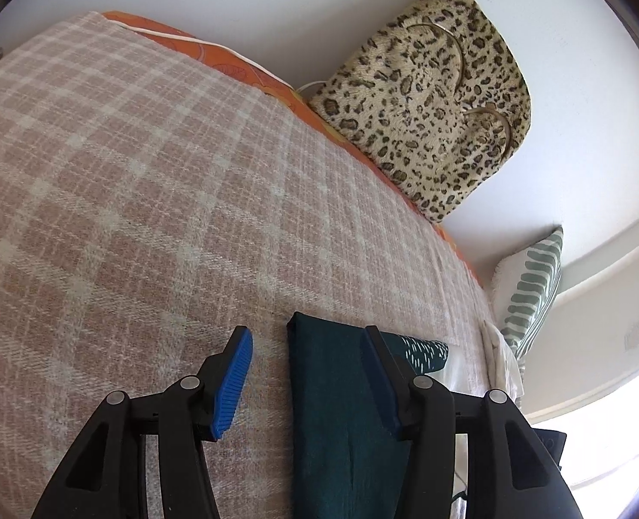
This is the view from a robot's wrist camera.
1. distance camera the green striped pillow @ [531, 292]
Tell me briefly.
The green striped pillow @ [531, 292] appears at a camera distance of 28.6 inches.
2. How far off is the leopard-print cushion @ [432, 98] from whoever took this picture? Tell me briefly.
The z-distance from the camera to the leopard-print cushion @ [432, 98] is 13.2 inches.
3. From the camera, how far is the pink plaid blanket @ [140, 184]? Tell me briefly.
In camera coordinates, the pink plaid blanket @ [140, 184] has a depth of 4.6 inches.
